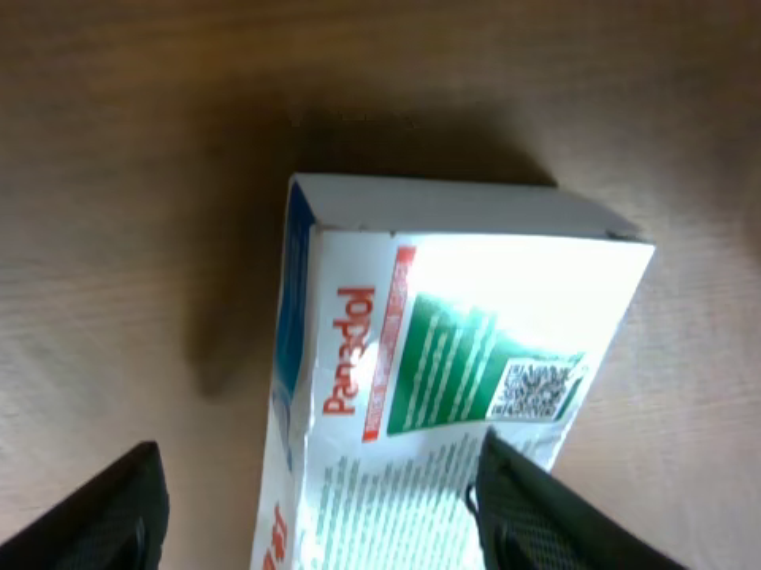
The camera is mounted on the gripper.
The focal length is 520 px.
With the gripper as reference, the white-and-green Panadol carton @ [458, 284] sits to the right.
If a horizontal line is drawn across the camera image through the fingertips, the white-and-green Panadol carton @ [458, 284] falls above it.
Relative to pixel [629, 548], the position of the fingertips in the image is higher.
